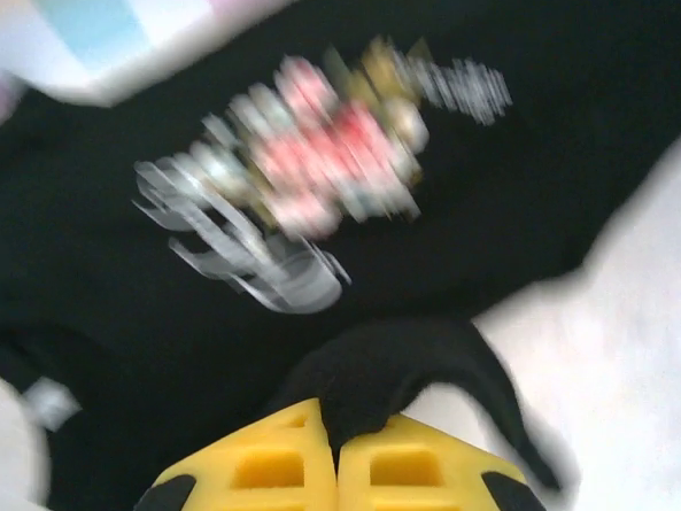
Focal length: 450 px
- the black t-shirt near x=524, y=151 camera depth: 399mm
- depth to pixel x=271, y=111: 467mm
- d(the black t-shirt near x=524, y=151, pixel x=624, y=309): 155mm
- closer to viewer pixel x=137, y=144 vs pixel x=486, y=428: pixel x=486, y=428
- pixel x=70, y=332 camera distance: 373mm
